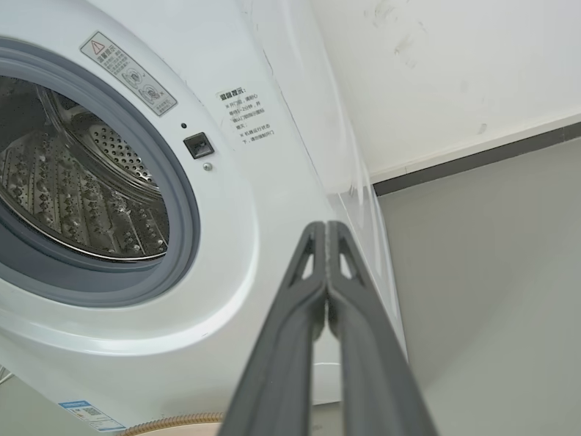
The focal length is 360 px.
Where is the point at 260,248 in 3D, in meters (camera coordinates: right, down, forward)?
(-0.032, 0.032, 0.393)

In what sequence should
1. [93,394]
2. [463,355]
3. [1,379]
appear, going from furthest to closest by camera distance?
[1,379] > [93,394] > [463,355]

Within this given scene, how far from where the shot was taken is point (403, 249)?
832 mm

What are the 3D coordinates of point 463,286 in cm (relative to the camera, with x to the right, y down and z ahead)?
(33.7, 13.3, 67.5)

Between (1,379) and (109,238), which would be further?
(1,379)

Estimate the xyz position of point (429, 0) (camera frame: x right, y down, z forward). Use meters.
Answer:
(0.300, -0.473, 0.743)

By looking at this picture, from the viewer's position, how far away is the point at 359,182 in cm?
67.0

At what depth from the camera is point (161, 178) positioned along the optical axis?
377 millimetres

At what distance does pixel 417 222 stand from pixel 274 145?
66.0 centimetres

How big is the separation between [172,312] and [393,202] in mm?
688

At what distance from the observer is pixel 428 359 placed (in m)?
0.593

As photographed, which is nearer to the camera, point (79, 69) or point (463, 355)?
point (79, 69)

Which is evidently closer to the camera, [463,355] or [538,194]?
[463,355]

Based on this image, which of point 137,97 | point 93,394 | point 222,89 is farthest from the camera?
point 93,394

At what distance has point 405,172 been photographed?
3.224ft

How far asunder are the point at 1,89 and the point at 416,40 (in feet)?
2.694

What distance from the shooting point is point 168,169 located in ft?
1.218

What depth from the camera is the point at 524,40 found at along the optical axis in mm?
755

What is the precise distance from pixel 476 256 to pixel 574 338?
0.784 ft

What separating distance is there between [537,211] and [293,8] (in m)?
0.647

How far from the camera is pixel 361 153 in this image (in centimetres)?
94.7

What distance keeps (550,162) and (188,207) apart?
880 millimetres

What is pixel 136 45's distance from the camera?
302mm
